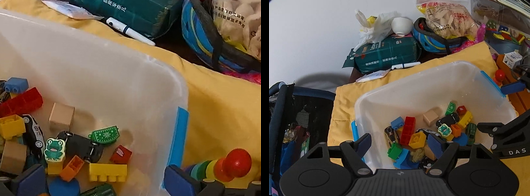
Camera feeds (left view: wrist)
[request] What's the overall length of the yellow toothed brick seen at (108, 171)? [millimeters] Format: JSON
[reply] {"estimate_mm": 48}
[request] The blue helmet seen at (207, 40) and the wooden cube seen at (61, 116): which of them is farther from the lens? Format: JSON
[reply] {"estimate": "blue helmet"}
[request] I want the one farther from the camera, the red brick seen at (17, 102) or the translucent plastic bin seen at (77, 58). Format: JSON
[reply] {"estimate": "red brick"}
